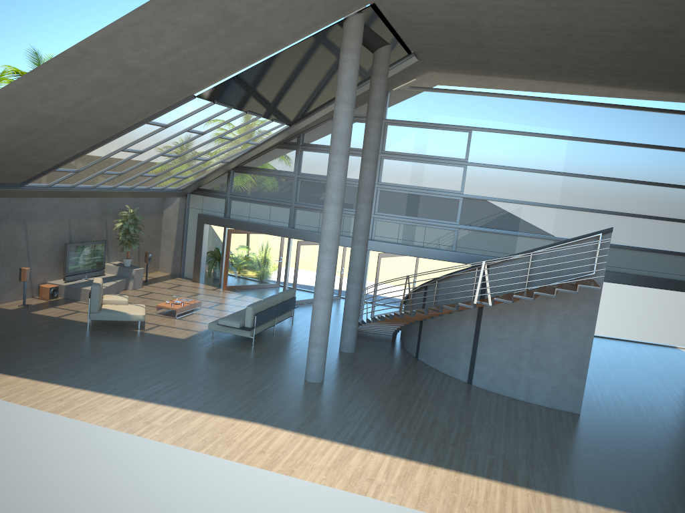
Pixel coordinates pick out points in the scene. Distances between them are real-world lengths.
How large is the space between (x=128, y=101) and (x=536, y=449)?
929cm

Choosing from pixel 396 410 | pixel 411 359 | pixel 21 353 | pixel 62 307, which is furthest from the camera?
pixel 62 307

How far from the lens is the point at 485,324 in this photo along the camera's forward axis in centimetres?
1218

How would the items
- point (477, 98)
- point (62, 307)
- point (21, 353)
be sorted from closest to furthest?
point (21, 353) → point (62, 307) → point (477, 98)

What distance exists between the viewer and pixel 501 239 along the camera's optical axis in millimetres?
16611

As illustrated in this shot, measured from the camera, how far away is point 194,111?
1242cm

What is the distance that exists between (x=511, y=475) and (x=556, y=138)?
34.0 ft

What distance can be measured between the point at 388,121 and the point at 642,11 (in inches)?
324

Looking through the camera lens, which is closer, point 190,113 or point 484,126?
point 190,113

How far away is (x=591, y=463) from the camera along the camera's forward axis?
9.32 m

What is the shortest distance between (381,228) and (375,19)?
7.18 m

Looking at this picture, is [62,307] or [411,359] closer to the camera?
[411,359]

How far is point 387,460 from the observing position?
8634 mm

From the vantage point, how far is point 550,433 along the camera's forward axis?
10345 millimetres

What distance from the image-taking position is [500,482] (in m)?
8.36

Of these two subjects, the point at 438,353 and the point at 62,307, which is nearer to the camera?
the point at 438,353

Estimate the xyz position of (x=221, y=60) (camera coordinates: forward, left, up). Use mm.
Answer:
(10515, 2140, 3480)

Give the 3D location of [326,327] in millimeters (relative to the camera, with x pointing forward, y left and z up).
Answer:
(11414, 302, -1371)

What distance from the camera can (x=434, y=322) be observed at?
43.7 feet

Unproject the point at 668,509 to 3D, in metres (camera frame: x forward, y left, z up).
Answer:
(8.13, -4.47, -3.48)

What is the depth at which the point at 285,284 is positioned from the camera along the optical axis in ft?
60.4

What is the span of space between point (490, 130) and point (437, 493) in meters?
11.1

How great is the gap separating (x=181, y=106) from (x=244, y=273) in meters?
8.26
